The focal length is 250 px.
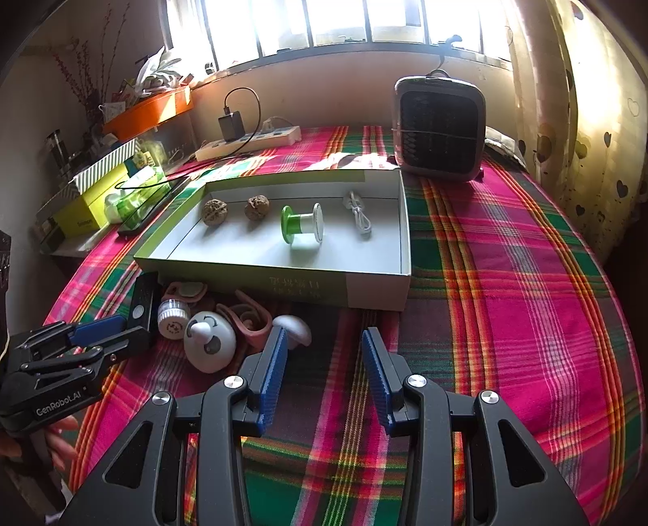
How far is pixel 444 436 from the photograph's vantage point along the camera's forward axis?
0.051m

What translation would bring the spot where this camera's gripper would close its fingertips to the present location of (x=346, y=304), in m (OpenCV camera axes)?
(0.014, -0.015, 0.031)

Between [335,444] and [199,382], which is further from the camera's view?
[199,382]

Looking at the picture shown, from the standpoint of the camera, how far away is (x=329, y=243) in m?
0.216

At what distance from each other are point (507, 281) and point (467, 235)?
0.201 ft

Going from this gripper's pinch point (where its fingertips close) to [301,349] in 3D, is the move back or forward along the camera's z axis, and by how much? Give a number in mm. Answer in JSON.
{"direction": "forward", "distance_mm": 22}

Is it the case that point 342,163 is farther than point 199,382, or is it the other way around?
point 342,163

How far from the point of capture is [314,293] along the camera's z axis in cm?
15.8

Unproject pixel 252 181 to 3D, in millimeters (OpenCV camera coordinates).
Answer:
(-83, -108, 276)

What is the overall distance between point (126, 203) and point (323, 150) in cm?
37.6

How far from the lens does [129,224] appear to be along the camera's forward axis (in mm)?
331

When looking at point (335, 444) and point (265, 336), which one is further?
point (265, 336)

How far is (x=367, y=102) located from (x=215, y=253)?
510mm

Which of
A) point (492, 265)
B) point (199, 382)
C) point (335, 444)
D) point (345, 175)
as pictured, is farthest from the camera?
point (345, 175)

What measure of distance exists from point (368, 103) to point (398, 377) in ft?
1.990

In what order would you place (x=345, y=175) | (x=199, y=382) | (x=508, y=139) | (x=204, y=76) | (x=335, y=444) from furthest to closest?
(x=204, y=76)
(x=508, y=139)
(x=345, y=175)
(x=199, y=382)
(x=335, y=444)

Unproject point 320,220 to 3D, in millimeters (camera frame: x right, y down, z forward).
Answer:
(-2, -44, 213)

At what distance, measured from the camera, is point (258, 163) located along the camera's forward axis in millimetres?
396

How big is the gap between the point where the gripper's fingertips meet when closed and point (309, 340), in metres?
0.013

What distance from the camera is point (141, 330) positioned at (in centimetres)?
14.1

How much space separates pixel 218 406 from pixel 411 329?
0.124 meters

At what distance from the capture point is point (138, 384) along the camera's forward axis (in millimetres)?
139

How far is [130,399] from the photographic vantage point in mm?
129

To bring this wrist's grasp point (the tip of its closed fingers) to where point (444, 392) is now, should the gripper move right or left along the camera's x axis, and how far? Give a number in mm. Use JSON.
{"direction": "right", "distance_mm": 40}

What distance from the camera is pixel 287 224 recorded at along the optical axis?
20.5cm

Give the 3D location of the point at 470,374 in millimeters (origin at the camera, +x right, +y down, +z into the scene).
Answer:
(89, 62, 121)

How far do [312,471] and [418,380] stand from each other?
0.078 metres
